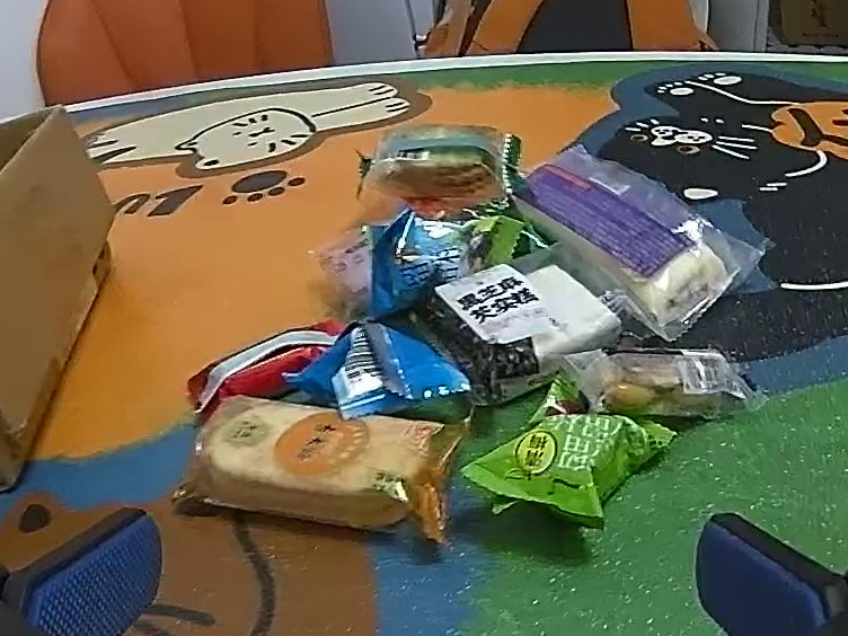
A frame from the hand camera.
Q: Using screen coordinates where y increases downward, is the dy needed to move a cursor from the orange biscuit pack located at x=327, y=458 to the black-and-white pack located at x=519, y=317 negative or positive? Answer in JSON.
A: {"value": "negative"}
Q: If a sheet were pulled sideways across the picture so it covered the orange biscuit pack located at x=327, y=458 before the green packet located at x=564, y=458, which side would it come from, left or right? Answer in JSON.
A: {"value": "left"}
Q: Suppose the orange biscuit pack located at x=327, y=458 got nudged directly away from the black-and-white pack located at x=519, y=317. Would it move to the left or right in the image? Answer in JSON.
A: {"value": "left"}
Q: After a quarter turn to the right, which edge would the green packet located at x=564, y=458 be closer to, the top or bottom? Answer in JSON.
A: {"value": "bottom"}
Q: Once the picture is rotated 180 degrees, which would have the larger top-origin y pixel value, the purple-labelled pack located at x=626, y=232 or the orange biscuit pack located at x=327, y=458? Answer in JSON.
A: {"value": "the purple-labelled pack"}
